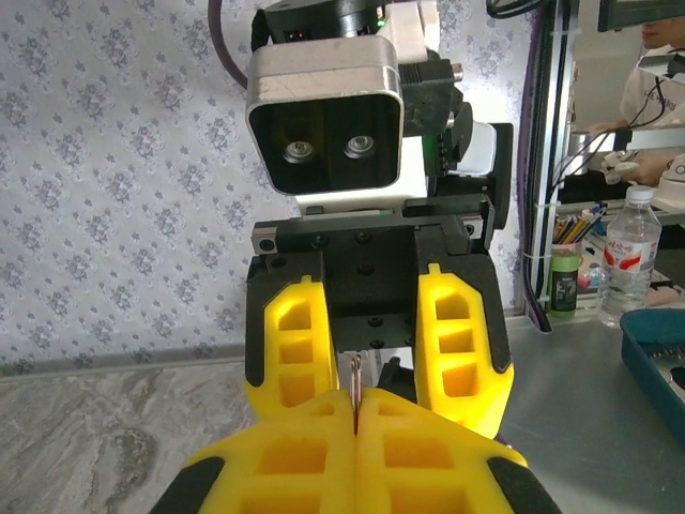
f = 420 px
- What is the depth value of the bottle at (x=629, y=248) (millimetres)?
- 613 millimetres
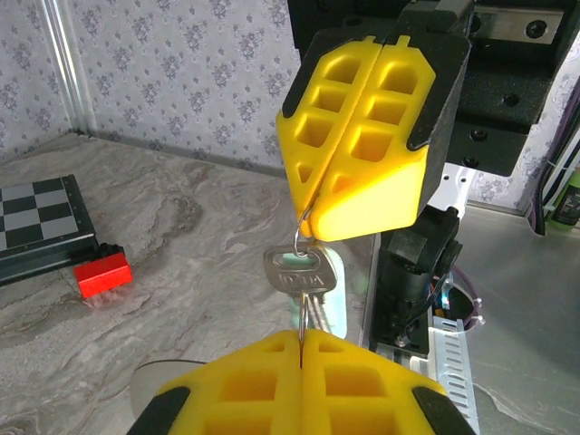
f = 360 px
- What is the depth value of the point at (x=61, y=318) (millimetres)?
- 413 millimetres
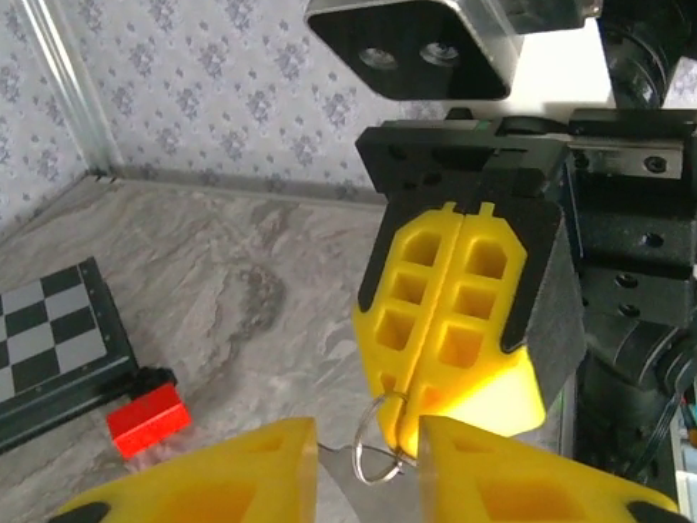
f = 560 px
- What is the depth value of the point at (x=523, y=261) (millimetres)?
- 137 millimetres
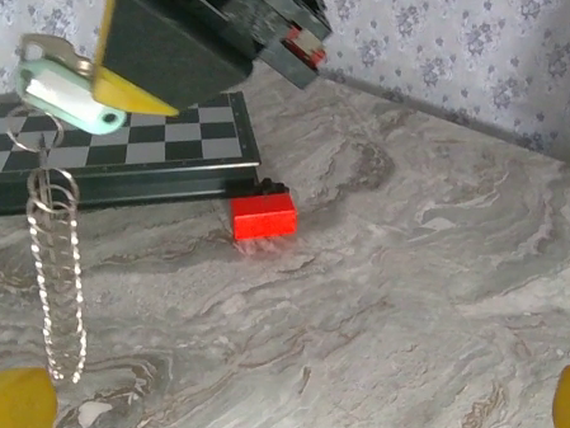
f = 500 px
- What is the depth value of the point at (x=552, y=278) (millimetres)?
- 456 millimetres
